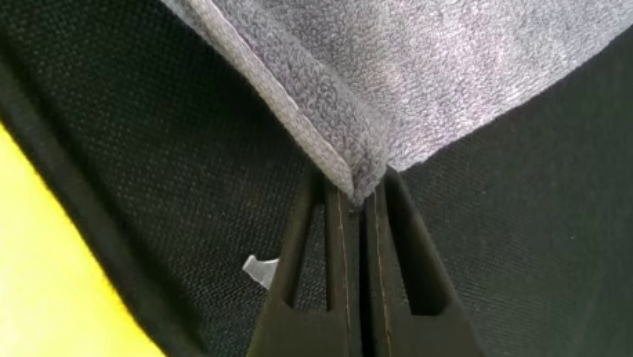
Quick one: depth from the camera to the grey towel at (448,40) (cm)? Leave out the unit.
15.6
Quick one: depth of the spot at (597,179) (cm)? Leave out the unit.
22.5
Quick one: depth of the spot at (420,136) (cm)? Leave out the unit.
15.8
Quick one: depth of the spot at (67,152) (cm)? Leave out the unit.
10.5
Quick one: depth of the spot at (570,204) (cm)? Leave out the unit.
21.6
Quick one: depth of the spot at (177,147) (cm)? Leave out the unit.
12.1
